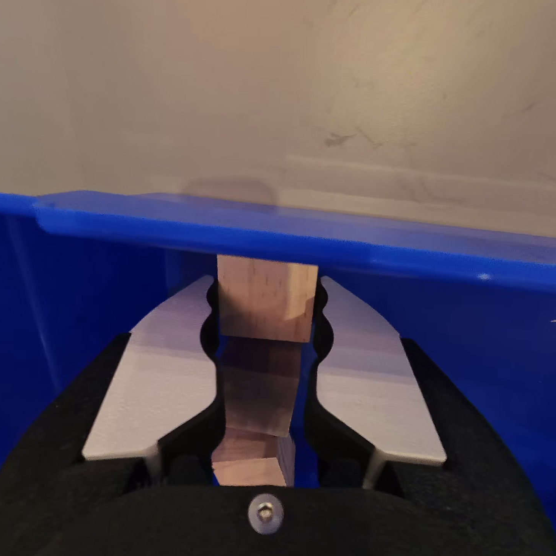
How far from the camera would you say the surface at (380, 286) is? 16.0 cm.
Tell me if the surface at (280, 150) is nearer to the camera than 30 cm. Return a boolean. True
Which object, the surface at (244, 124) or the surface at (103, 196), has more distance to the camera? The surface at (244, 124).
camera to the surface at (255, 115) distance pls 13.6 cm.
What depth does the camera see the surface at (234, 132) at? 13.9 cm.
Find out if the surface at (329, 123) is farther than 10 cm from the camera
Return a boolean. True
For the log: distance between the surface at (255, 115) and the surface at (234, 132)? 1.1 cm.
